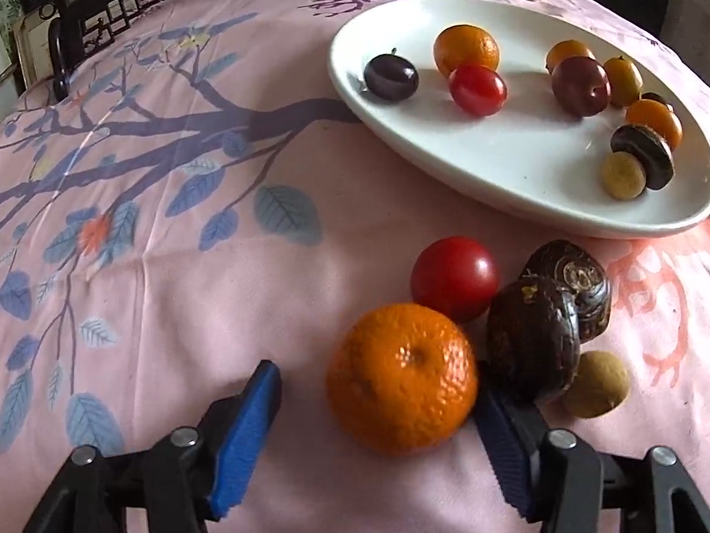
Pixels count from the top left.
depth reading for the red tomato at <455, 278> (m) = 0.115
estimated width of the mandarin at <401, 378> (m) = 0.039
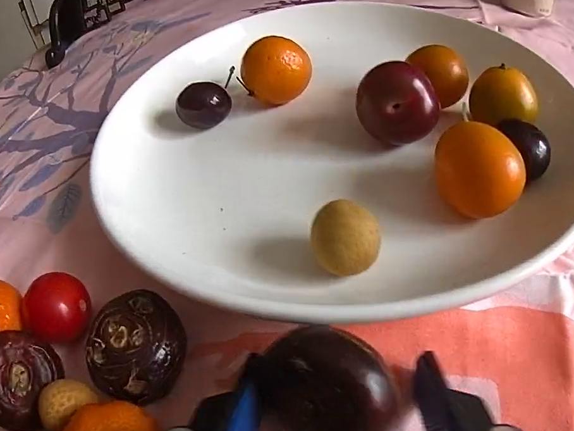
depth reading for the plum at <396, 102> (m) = 0.159
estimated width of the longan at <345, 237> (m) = 0.024
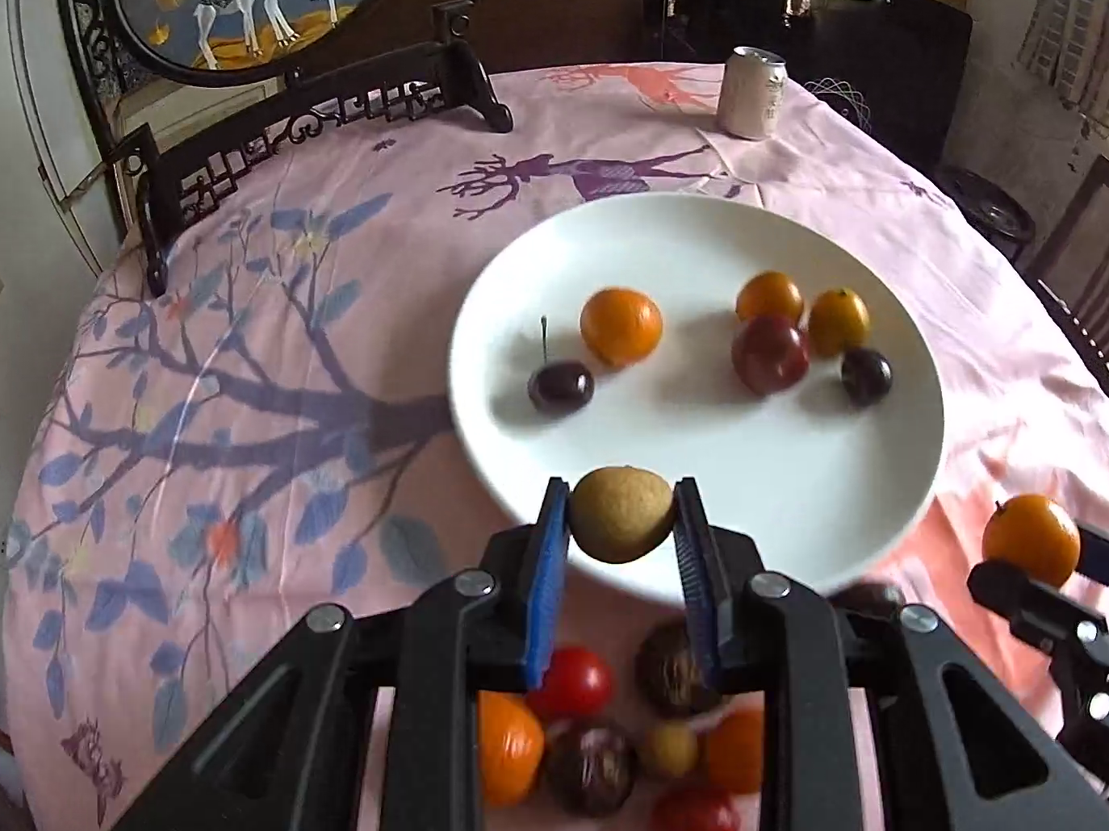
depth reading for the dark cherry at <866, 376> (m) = 0.238
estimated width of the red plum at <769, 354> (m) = 0.035
